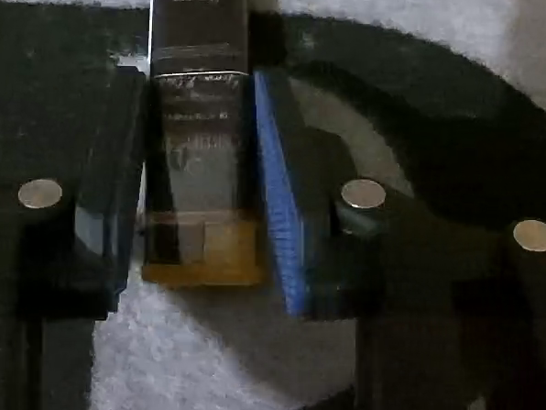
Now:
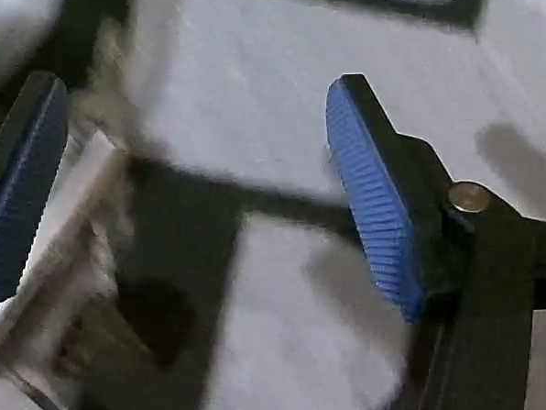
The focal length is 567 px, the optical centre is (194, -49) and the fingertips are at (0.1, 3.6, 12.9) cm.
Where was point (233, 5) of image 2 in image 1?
out of view
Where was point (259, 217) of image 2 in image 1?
[132, 52]
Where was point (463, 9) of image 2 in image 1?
out of view
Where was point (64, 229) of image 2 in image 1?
out of view
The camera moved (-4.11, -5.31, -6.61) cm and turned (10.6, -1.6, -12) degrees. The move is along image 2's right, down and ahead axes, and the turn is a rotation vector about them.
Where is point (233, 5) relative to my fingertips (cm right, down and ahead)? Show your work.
Match in image 1: out of view, so can't triangulate
Depth by eye ≈ 26.5 cm
Right of the camera = (x − centre x) × depth / focal length = (233 − 194) × 26.5 / 567 = 1.8 cm
Down from the camera = (y − centre y) × depth / focal length = (5 − (-49)) × 26.5 / 567 = 2.5 cm
Offset = (right, down, depth) − fingertips = (1.8, 2.5, 26.5) − (0.1, 3.6, 12.9) = (1.7, -1.1, 13.6) cm
Between the fingers? no
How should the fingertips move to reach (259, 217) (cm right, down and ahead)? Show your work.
Match in image 1: (132, 52)
Lens distortion: noticeable, but triangulation still works here
Corrected for the turn = (132, 52) rotated by (-10.6, 1.6, 12) degrees = (113, 149)
Disparity in x = 113 − 259 = -146 px
Pixels from centre = 113 − 194 = -81 px
Depth = (focal length × move right − pixels from centre × move ahead) / disparity = (567 × (-4.11) − (-81) × (-6.61)) / (-146) = (-2330.37 − 535.41) / (-146) = -2865.78 / (-146) = 19.6 cm
Right of the camera ≈ 2.5 cm
Down from the camera ≈ 10.0 cm
Offset = (right, down, depth) − fingertips = (2.5, 10.0, 19.6) − (0.1, 3.6, 12.9) = (2.4, 6.4, 6.7) cm
Between the fingers? no
